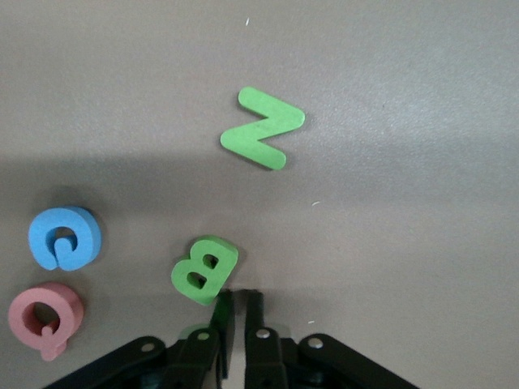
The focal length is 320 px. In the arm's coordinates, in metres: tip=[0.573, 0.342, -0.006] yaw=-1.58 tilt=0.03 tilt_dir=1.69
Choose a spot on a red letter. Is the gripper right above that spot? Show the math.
Red letter: pixel (45, 318)
Where the gripper would land: (240, 309)
Error right in the picture: about -0.102 m
Error up in the picture: about -0.003 m
Picture right, in the arm's axes = (cos(yaw), sin(yaw)) = (cos(-1.58), sin(-1.58)) = (-0.009, -1.000)
Picture up, in the arm's axes = (-sin(yaw), cos(yaw)) = (1.000, -0.009)
Move = error right * picture right + error up * picture up = -0.102 * (-0.009, -1.000) + (-0.003) * (1.000, -0.009) = (-0.002, 0.102) m
Target = tip + move = (0.573, 0.342) + (-0.002, 0.102) = (0.571, 0.444) m
Length of the move = sqrt((-0.002)^2 + 0.102^2) = 0.102 m
Lined up (within 0.02 m)? 0.102 >= 0.02, so no
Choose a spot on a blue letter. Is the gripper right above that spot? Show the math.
Blue letter: pixel (63, 237)
Where the gripper would land: (240, 309)
Error right in the picture: about -0.082 m
Error up in the picture: about 0.042 m
Picture right, in the arm's axes = (cos(yaw), sin(yaw)) = (cos(-1.58), sin(-1.58)) = (-0.009, -1.000)
Picture up, in the arm's axes = (-sin(yaw), cos(yaw)) = (1.000, -0.009)
Move = error right * picture right + error up * picture up = -0.082 * (-0.009, -1.000) + 0.042 * (1.000, -0.009) = (0.043, 0.082) m
Target = tip + move = (0.573, 0.342) + (0.043, 0.082) = (0.616, 0.424) m
Length of the move = sqrt(0.043^2 + 0.082^2) = 0.093 m
Lined up (within 0.02 m)? 0.093 >= 0.02, so no
